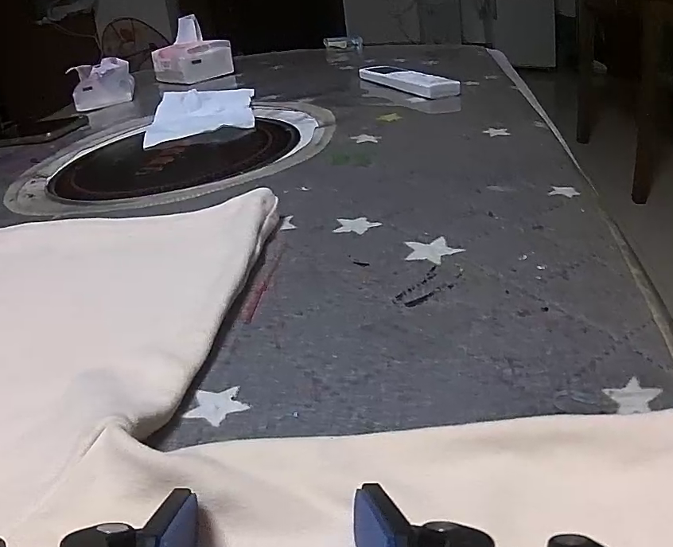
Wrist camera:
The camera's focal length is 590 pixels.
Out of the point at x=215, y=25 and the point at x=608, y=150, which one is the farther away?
The point at x=215, y=25.
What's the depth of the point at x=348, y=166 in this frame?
About 42.4 centimeters.
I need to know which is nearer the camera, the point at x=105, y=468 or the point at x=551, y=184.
The point at x=105, y=468.
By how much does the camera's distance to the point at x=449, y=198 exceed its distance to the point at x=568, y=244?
About 5.8 centimeters.
